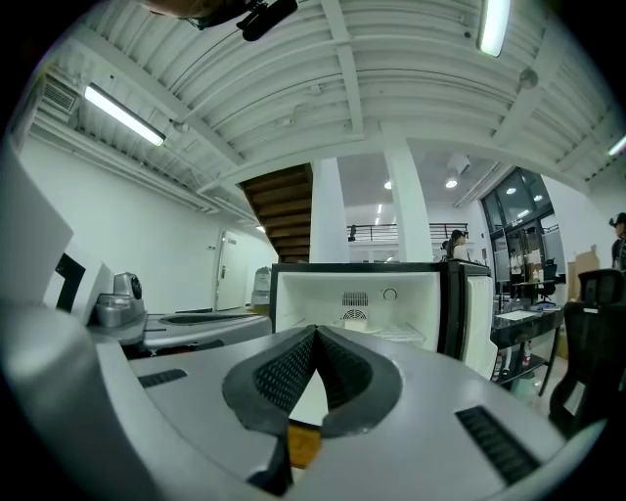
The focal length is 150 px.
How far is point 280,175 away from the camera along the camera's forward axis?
7.776 ft

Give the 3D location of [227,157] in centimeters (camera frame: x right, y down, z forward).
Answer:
(-138.1, -151.7, 186.2)

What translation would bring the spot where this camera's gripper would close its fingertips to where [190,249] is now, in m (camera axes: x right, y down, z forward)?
(-3.275, -0.177, 3.070)

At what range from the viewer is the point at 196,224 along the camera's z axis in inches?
128.93

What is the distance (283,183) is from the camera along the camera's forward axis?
2.52m

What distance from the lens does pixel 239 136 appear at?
1707 millimetres

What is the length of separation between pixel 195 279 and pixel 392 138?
5054 millimetres

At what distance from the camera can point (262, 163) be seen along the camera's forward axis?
78.61 inches

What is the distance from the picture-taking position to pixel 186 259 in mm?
3077

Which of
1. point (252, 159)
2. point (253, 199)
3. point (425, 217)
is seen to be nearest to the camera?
point (425, 217)

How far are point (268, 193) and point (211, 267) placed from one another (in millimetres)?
2846

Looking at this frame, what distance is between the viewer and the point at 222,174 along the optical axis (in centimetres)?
223.0

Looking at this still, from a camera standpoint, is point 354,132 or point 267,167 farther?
point 267,167

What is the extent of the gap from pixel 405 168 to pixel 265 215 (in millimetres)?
2734

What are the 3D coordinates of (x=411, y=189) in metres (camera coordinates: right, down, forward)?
(0.943, -0.635, 1.235)

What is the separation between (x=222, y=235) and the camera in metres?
4.00

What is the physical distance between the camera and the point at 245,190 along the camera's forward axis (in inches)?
104.53

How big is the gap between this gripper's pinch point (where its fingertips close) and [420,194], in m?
1.62

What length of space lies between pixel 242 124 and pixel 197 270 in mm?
3637

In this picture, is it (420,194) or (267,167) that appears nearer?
(420,194)

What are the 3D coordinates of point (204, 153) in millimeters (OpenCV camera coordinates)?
(-1882, -1714, 1863)

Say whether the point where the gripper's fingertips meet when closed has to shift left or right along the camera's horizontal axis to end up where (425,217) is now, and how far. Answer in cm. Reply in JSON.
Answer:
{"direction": "right", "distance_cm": 101.3}

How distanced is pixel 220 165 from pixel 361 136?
2448 mm

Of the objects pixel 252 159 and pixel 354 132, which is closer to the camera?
pixel 354 132

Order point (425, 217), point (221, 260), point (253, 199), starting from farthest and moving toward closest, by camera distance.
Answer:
point (221, 260) → point (253, 199) → point (425, 217)

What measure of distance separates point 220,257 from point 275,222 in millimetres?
2255
